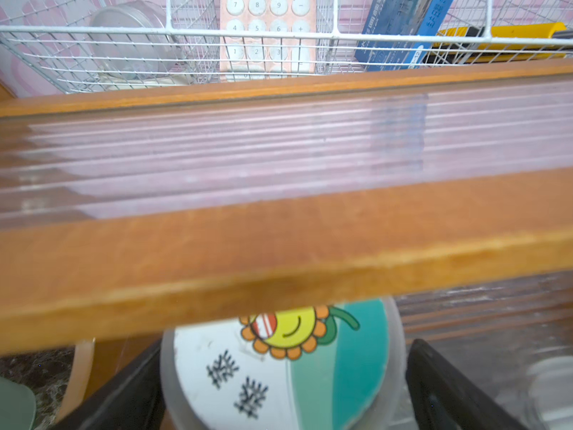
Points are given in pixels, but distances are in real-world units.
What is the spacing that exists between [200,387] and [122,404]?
0.022 metres

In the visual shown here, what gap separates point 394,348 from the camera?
0.076 meters

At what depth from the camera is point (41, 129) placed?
88 mm

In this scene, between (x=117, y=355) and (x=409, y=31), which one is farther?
(x=409, y=31)

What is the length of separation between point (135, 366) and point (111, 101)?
0.097 m

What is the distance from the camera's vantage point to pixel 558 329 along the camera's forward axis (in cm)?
30.3

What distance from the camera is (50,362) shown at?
30.2 cm

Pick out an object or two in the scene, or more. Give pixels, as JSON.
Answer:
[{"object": "sunflower-stickered container", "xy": [280, 368]}]

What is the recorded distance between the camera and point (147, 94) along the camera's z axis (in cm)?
10.8

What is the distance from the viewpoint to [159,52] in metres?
0.202

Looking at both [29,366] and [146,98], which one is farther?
[29,366]

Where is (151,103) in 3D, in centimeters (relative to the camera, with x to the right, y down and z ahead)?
(-5.8, -4.5, 10.5)

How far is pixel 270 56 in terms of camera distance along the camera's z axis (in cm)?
21.0

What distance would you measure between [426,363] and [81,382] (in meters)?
0.167

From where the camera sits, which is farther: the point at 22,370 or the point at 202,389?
the point at 22,370

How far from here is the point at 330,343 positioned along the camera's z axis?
2.94 inches

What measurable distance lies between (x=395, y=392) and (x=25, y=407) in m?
0.394

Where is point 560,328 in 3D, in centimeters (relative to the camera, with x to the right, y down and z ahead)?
(35.1, 13.5, 30.4)
